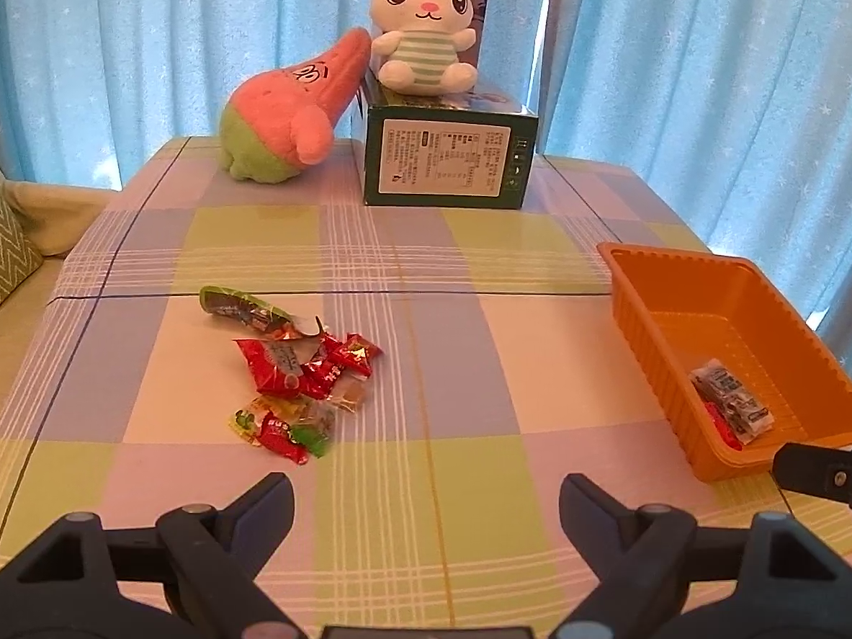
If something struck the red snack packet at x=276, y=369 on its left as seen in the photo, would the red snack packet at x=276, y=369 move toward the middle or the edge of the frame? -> The middle
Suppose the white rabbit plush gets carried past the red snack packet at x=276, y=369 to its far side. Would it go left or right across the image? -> Left
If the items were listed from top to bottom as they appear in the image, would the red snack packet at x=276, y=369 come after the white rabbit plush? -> Yes
